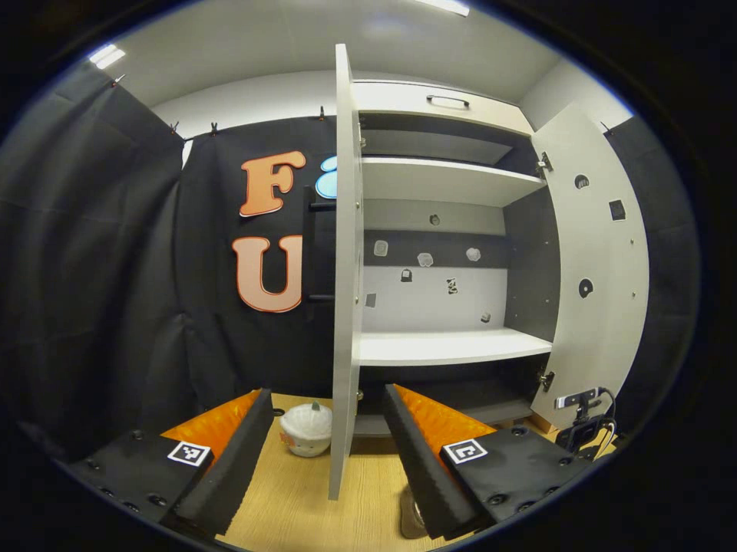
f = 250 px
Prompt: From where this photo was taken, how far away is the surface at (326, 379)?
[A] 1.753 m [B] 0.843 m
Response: B

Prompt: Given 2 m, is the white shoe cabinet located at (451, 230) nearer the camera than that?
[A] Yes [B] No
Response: A

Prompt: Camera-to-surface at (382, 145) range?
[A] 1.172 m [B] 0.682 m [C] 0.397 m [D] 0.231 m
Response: B

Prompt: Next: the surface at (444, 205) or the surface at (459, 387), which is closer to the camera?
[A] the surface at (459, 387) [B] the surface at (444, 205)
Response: A

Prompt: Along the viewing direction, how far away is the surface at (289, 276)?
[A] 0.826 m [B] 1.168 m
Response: A

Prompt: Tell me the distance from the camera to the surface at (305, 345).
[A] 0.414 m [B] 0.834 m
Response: B

